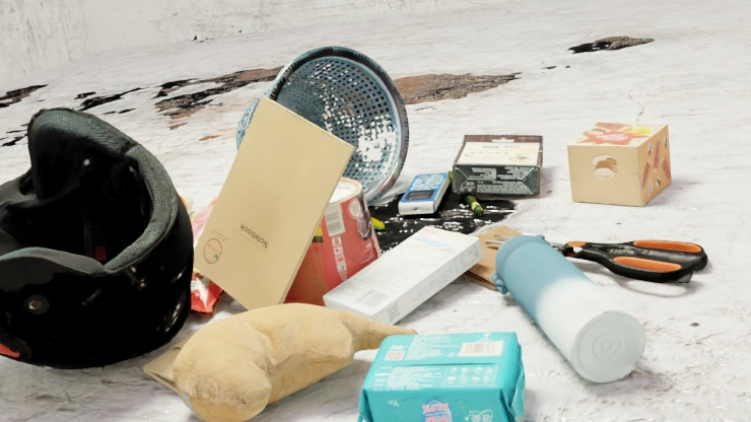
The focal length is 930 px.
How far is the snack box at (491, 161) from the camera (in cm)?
125.3
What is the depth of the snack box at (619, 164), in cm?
114.8
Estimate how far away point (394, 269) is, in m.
0.96
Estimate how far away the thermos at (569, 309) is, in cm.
84.6
